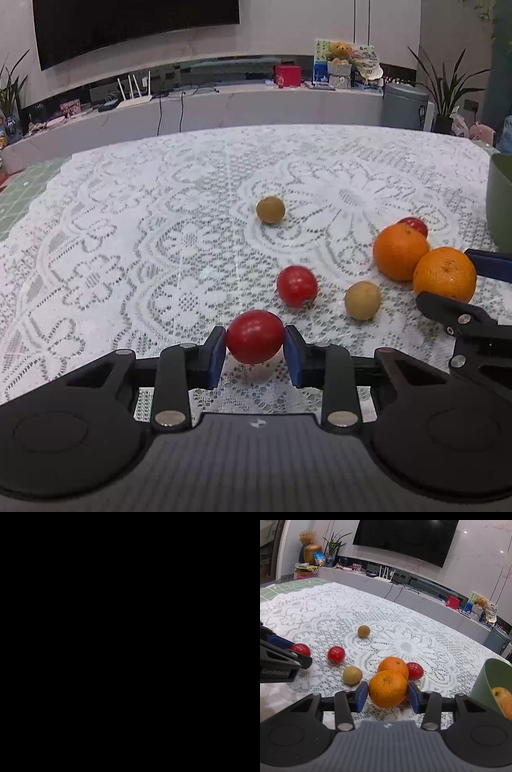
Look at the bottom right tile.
Measured from the camera, the apple near (504, 703) is 4.9 inches away.
Compared with the spot at pixel (388, 688), the spot at pixel (391, 547) is farther from the lens by 53.1 inches.
The spot at pixel (473, 584) sits 55.4 inches from the camera.
The nearer to the camera, of the spot at pixel (399, 679) and the spot at pixel (381, 660), is the spot at pixel (399, 679).
A string stretched from the spot at pixel (473, 584) to the apple near (504, 703) would measure 69.8 inches.
The Euclidean distance from the spot at pixel (381, 660) to the spot at pixel (399, 679) measures 4.8 inches.
